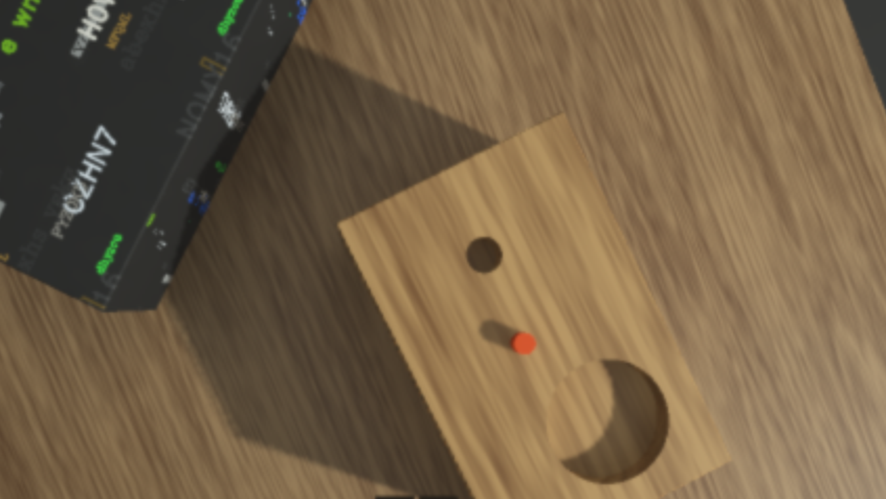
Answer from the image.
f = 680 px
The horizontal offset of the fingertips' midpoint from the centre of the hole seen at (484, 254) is 7 centimeters.
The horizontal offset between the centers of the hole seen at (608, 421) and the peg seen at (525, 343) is 4 centimeters.
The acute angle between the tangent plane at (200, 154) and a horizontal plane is 90 deg.
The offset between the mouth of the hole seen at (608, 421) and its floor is 1 centimeter.
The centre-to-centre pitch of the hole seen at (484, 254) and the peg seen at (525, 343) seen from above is 3 centimeters.
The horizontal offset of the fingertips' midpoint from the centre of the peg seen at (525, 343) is 6 centimeters.
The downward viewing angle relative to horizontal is 82 deg.
